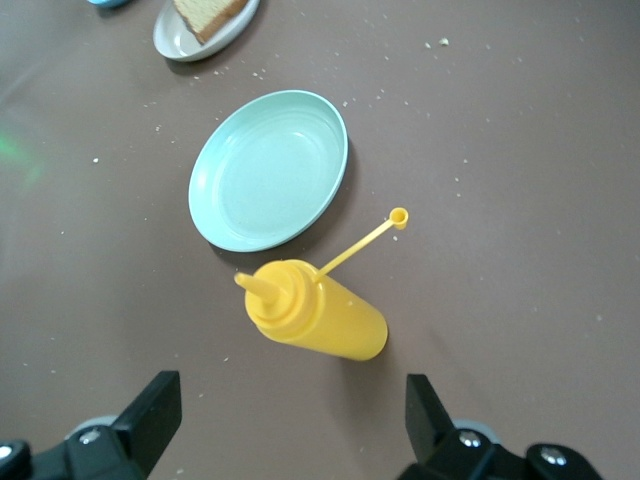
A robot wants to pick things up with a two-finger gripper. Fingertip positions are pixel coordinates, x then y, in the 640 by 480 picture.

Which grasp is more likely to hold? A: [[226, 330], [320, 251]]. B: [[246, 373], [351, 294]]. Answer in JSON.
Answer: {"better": "A", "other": "misses"}

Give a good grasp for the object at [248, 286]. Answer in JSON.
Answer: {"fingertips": [[280, 245], [282, 348]]}

